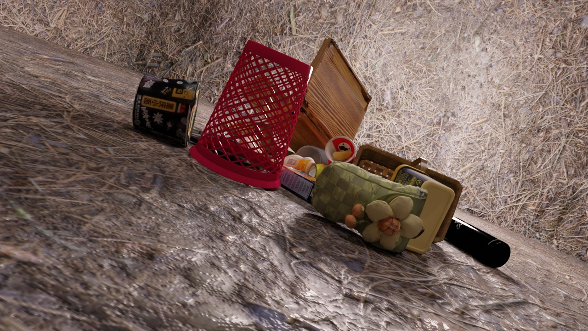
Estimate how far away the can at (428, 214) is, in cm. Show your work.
Endpoints: (439, 182), (406, 249)
True size ≈ 13.6 cm
Apparent size = √((439 − 406)² + (249 − 182)²) = 75 px
Focal length ≈ 420 px
Depth = focal length × true size ÷ apparent size = 420 × 13.6 ÷ 75 = 76.2 cm
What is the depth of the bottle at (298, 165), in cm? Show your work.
Endpoints: (284, 158), (317, 171)
True size ≈ 7.9 cm
Apparent size = √((317 − 284)² + (171 − 158)²) = 35 px
Depth = focal length × true size ÷ apparent size = 420 × 7.9 ÷ 35 = 94.8 cm
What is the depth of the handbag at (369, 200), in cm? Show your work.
Endpoints: (312, 191), (424, 230)
True size ≈ 18.9 cm
Apparent size = √((424 − 312)² + (230 − 191)²) = 119 px
Depth = focal length × true size ÷ apparent size = 420 × 18.9 ÷ 119 = 66.7 cm
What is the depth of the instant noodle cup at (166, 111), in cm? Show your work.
Endpoints: (188, 80), (176, 144)
True size ≈ 12.8 cm
Apparent size = √((188 − 176)² + (144 − 80)²) = 65 px
Depth = focal length × true size ÷ apparent size = 420 × 12.8 ÷ 65 = 82.7 cm
